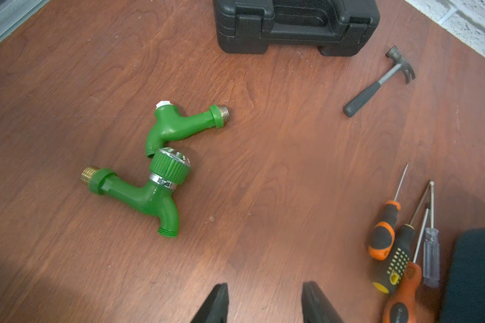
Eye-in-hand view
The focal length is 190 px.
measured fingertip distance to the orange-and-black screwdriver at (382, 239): 22.0 cm
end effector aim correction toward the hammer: 14.5 cm right, then 4.6 cm up
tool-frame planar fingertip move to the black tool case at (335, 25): 9.7 cm right, then 14.1 cm up
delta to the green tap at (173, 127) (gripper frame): 11.1 cm left, then 3.2 cm up, then 16.6 cm forward
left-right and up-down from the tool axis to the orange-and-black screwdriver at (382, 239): 14.9 cm right, then 9.7 cm down
